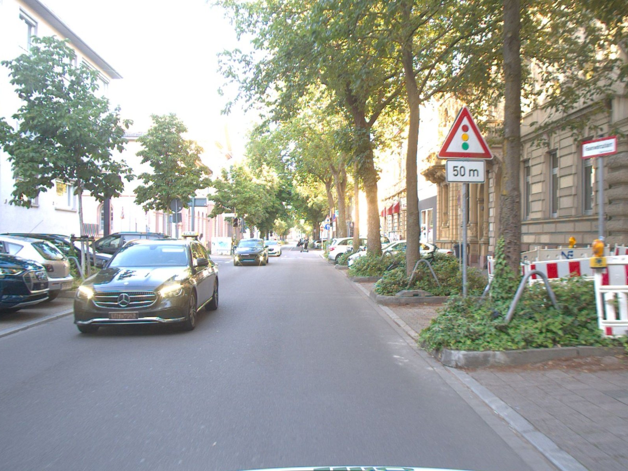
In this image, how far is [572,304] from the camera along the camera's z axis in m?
7.88

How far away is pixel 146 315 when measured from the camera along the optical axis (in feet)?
32.9

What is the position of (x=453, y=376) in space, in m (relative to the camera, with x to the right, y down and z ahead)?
(1.60, 1.55, 7.24)

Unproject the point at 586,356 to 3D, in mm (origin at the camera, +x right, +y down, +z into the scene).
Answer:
(3251, 1369, 7476)

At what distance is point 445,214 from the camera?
1460 inches

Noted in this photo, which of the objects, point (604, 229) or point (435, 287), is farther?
point (604, 229)

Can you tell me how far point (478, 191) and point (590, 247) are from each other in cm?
1470

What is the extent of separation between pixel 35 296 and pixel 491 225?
1988cm

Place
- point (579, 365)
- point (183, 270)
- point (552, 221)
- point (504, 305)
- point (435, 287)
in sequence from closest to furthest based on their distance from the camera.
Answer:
point (579, 365)
point (504, 305)
point (183, 270)
point (435, 287)
point (552, 221)

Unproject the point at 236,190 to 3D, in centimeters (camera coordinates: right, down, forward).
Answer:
(-695, -384, 5711)

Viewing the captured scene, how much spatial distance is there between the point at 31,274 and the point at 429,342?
24.2 feet

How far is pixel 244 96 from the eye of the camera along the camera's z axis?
53.1 ft

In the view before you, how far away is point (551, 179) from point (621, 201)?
5322 mm

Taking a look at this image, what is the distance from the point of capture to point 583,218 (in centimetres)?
1849

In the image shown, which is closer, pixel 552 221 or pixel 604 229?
pixel 604 229

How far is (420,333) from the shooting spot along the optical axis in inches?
410

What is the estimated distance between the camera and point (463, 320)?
8.11 meters

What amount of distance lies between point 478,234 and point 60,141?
1961 cm

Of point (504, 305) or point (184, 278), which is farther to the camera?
point (184, 278)

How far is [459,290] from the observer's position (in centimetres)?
1525

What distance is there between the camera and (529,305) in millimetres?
8154

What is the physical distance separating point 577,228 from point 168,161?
58.7 ft

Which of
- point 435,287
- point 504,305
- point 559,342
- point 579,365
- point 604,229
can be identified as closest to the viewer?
point 579,365
